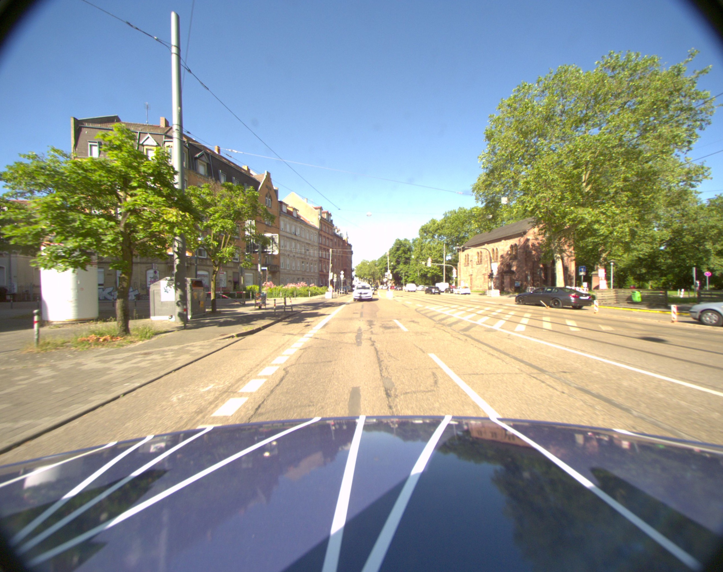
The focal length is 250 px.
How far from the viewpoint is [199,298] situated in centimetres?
1134

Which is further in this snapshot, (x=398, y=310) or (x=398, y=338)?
(x=398, y=310)

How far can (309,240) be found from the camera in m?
55.7

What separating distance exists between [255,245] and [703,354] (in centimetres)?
1941

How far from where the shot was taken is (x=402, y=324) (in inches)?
446

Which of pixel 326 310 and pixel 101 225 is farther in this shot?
pixel 326 310

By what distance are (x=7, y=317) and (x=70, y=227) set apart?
13.3 meters

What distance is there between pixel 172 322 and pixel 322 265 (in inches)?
2064

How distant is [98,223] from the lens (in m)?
7.07

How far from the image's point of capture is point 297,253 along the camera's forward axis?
50.9m

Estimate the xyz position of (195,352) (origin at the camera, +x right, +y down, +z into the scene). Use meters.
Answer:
(-4.39, 1.66, 6.66)

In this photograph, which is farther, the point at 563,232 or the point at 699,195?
the point at 699,195

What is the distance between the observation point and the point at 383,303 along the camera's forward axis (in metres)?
23.1

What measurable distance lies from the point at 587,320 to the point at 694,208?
153 feet

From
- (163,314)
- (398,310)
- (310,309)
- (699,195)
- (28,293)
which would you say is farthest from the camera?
(699,195)

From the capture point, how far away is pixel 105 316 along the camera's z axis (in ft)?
42.6

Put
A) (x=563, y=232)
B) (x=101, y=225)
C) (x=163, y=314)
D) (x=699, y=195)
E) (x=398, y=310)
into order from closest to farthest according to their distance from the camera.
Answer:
1. (x=101, y=225)
2. (x=163, y=314)
3. (x=398, y=310)
4. (x=563, y=232)
5. (x=699, y=195)

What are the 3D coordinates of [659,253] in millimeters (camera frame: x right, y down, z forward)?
(52916, -6311, 45317)

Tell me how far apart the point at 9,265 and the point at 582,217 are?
182 feet

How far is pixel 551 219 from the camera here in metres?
23.7

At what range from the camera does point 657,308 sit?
16.5 m

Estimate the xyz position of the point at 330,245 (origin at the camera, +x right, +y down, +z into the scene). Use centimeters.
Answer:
(-841, -1140, 6674)

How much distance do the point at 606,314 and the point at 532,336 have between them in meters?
12.7
